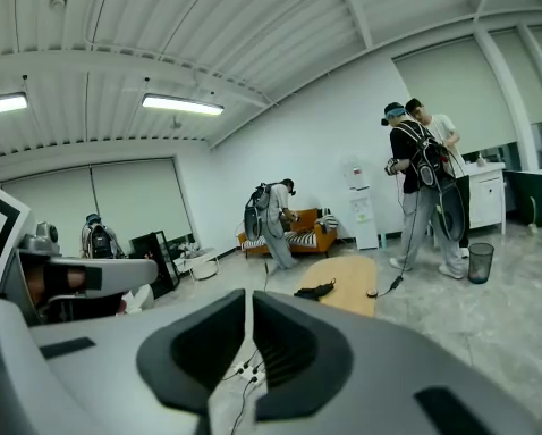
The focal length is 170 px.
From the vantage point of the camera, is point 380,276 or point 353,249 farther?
point 353,249

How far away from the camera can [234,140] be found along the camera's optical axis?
3.436 m

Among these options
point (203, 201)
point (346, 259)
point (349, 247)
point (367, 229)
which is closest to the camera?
point (346, 259)

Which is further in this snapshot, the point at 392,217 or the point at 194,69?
the point at 392,217

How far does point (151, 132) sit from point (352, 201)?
3520 millimetres

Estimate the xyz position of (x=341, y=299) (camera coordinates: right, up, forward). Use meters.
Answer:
(0.377, -0.429, 0.838)

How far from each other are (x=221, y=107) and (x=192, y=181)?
1.792 m

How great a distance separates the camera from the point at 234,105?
2616 mm

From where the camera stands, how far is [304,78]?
2.174 meters

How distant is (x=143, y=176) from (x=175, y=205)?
85.8 centimetres

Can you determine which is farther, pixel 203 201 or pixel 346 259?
pixel 203 201

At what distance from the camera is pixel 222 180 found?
3.907 m

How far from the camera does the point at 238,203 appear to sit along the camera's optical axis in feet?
12.480

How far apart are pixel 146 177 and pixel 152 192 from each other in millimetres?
317

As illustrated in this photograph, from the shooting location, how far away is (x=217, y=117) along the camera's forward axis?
285.5 cm

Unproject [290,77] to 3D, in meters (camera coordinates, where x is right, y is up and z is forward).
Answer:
(0.365, 2.211, 2.264)

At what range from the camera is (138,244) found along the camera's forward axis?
220.0 cm

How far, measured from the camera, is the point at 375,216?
7.681ft

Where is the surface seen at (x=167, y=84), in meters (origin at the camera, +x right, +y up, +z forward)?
(-1.259, 1.661, 1.557)

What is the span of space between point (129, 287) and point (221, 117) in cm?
352.1

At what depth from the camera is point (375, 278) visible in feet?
2.956

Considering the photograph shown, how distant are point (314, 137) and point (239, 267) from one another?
251.1 cm

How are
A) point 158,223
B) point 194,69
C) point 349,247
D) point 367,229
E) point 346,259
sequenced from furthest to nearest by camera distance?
point 158,223 > point 349,247 > point 367,229 > point 194,69 > point 346,259
